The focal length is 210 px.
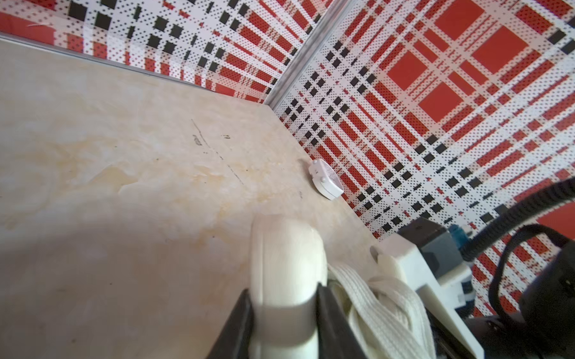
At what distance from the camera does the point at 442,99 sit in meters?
0.543

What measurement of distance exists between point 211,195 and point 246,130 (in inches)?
9.02

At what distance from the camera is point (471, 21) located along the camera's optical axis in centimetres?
50.0

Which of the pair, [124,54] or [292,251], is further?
[124,54]

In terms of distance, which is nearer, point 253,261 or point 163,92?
point 253,261

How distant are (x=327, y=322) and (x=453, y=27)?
2.294ft

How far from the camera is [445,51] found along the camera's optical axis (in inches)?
20.79

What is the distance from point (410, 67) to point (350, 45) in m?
0.177

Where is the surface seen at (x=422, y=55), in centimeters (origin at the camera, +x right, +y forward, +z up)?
(34.3, 55.1, 29.6)

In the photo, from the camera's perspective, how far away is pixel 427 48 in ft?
1.783

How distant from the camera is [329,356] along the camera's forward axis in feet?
0.227

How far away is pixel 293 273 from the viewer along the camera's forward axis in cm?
8.3

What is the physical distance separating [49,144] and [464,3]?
0.788m

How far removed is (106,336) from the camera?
0.152m

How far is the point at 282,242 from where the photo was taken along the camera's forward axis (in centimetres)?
8.9

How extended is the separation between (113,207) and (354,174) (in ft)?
1.963

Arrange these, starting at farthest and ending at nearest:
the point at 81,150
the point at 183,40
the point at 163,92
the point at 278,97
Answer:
the point at 278,97
the point at 183,40
the point at 163,92
the point at 81,150

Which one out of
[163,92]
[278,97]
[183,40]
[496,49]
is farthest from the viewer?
[278,97]

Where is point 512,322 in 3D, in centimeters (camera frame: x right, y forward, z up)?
(18.9, 18.4, -11.2)

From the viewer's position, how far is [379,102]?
61.0 centimetres

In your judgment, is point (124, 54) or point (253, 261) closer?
point (253, 261)

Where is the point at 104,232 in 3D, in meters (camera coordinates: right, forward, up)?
(-0.163, 0.189, -0.044)

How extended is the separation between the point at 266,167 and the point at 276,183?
3.9 centimetres
